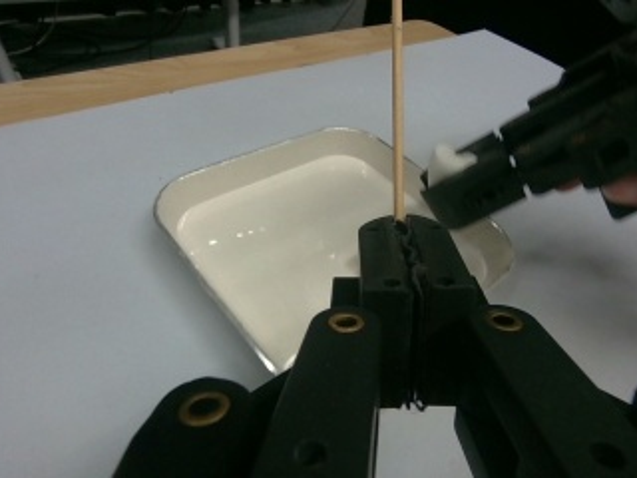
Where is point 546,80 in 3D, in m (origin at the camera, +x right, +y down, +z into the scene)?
(0.244, -0.170, 0.440)

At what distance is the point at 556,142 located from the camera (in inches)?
5.76

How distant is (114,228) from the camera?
0.771ft

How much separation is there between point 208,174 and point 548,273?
0.667 feet

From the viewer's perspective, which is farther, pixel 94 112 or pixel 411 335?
pixel 94 112

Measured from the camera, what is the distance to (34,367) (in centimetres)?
18.0

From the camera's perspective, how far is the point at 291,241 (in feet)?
0.78

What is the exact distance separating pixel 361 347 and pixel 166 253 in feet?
0.59

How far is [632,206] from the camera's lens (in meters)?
0.17

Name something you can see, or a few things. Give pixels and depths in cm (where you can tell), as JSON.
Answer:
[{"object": "thin wooden skewer", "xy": [395, 102]}, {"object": "white square dish", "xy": [265, 228], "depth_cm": 24.2}, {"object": "white marshmallow", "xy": [448, 162], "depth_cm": 18.6}]

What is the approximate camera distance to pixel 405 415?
17.6 centimetres

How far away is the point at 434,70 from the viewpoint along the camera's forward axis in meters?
0.42

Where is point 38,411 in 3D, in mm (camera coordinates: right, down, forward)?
(-103, 64, 168)

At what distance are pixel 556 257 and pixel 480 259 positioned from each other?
0.181 ft

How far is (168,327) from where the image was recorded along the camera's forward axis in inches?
7.76

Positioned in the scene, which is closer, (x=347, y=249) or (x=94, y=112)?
(x=347, y=249)

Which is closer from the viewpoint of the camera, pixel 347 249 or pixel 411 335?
pixel 411 335

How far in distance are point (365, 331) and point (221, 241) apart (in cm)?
17.3
